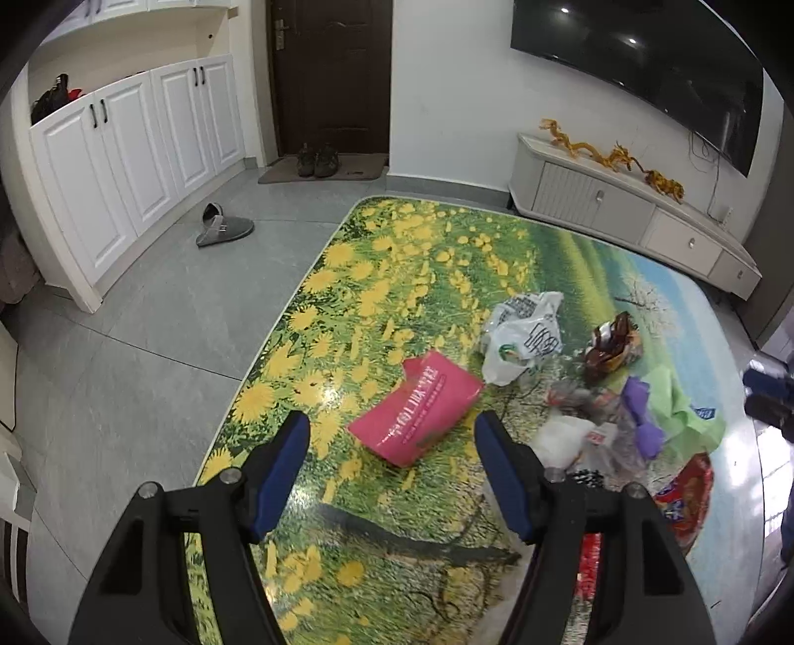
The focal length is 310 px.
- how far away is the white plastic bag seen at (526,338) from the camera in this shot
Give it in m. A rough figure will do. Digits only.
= 0.18
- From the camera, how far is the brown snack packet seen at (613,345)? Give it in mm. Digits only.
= 194
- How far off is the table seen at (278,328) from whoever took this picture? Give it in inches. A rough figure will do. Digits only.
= 10
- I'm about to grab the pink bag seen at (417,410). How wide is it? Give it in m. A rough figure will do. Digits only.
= 0.04
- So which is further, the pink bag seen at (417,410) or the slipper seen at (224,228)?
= slipper
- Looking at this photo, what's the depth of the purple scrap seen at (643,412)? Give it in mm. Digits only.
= 158
